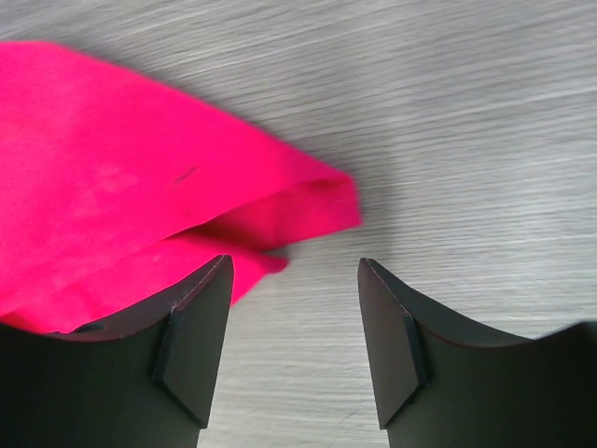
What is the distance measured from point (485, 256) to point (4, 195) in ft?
0.87

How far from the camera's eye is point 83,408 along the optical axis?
5.4cm

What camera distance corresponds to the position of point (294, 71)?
187 millimetres

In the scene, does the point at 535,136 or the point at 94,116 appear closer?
the point at 535,136

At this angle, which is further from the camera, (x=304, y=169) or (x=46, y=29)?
(x=46, y=29)

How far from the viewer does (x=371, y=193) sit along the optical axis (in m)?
0.19

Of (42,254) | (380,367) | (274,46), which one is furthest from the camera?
(42,254)

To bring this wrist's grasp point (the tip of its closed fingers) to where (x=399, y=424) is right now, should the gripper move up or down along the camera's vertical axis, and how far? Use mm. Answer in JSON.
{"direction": "down", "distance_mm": 31}

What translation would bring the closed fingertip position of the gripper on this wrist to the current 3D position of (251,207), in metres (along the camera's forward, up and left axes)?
(0.045, 0.026, 0.023)

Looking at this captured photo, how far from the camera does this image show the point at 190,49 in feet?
0.66

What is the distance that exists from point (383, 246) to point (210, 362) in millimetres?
111

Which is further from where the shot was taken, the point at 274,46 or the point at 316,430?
the point at 316,430

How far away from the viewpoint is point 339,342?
210 mm

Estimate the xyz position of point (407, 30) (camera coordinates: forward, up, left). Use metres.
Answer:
(0.170, 0.090, -0.050)

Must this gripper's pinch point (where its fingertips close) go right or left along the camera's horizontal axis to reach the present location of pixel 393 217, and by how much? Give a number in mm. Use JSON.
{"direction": "right", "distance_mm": 51}

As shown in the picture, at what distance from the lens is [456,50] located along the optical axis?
166mm

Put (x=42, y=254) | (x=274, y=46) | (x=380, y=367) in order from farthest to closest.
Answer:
(x=42, y=254) > (x=274, y=46) > (x=380, y=367)

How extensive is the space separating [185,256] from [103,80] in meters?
0.11

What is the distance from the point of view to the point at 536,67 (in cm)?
15.9

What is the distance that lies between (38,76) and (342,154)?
0.583 feet

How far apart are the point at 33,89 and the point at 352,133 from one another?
0.18 meters

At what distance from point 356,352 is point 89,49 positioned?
9.38 inches

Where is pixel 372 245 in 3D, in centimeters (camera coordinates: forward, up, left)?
(19.4, -1.2, -3.8)

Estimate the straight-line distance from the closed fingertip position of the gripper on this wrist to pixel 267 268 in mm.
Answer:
59

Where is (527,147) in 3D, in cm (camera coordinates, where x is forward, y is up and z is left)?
(16.6, 3.5, -10.4)

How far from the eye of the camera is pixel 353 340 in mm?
207

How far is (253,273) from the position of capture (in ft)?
0.67
